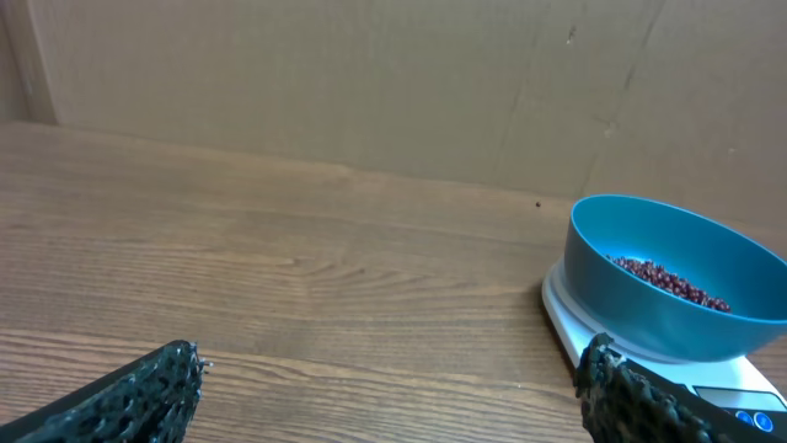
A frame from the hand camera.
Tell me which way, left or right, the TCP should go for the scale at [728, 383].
Right.
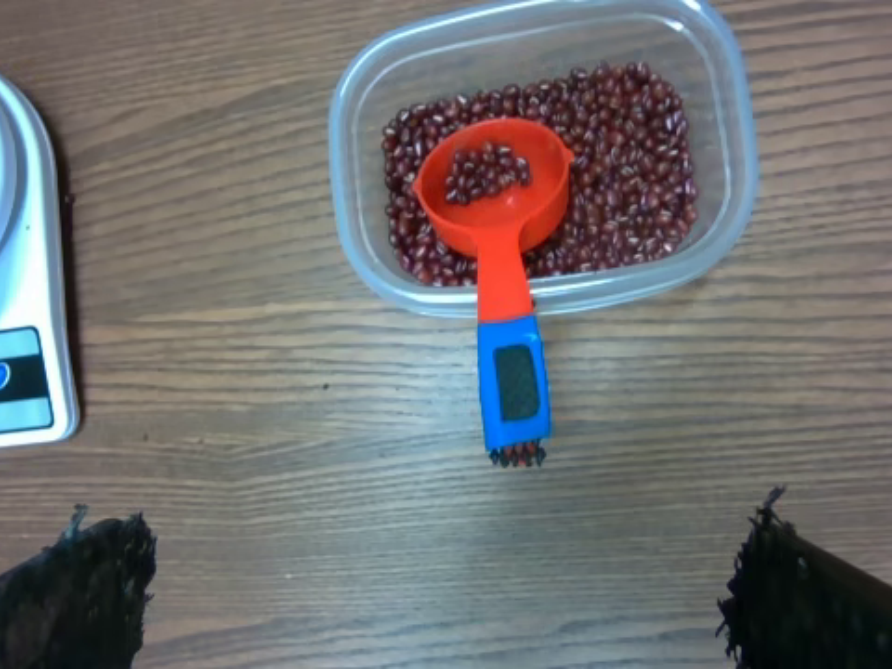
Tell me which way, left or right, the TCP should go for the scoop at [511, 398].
Right.
